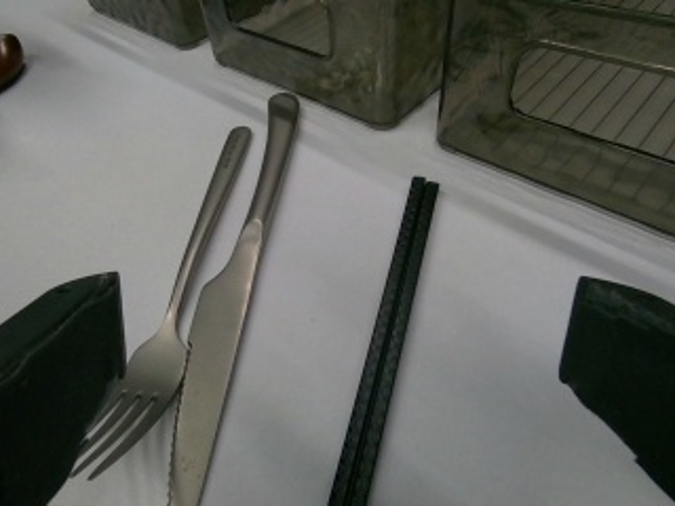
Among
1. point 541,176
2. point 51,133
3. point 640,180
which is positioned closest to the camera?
point 640,180

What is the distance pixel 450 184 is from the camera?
0.214m

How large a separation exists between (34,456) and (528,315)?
6.05 inches

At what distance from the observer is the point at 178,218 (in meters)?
0.213

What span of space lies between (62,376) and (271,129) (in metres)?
0.203

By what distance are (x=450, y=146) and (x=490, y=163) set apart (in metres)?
0.021

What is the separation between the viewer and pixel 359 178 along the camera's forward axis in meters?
0.221

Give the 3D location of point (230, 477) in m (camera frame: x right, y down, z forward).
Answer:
(-0.033, 0.069, 0.137)

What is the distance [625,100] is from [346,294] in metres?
0.185

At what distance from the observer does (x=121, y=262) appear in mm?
198

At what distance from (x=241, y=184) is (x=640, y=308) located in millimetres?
183

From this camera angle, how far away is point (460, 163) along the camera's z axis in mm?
223

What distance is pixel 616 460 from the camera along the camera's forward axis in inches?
5.34

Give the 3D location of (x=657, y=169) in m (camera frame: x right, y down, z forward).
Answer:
(0.114, -0.030, 0.175)

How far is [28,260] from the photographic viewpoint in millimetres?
203

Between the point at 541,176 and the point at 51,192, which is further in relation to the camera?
the point at 51,192

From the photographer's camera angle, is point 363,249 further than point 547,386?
Yes

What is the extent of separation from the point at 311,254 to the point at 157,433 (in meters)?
0.089

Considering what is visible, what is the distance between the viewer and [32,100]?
30.2cm

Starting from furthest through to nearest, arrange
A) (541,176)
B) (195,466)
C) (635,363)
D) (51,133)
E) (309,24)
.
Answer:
(309,24) → (51,133) → (541,176) → (195,466) → (635,363)

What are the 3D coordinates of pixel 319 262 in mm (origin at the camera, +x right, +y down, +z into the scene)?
(-8, 4, 190)

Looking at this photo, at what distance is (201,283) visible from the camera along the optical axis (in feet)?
0.614

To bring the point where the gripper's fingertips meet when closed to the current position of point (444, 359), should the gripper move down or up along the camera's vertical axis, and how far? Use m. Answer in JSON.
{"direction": "down", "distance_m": 0.029}

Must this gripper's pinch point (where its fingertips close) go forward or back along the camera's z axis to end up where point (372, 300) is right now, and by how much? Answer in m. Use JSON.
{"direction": "forward", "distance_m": 0.063}

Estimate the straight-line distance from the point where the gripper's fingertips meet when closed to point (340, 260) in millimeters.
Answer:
77

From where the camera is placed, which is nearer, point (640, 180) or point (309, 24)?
point (640, 180)

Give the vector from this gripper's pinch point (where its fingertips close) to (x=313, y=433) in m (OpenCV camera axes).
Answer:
(-0.006, 0.050, 0.032)
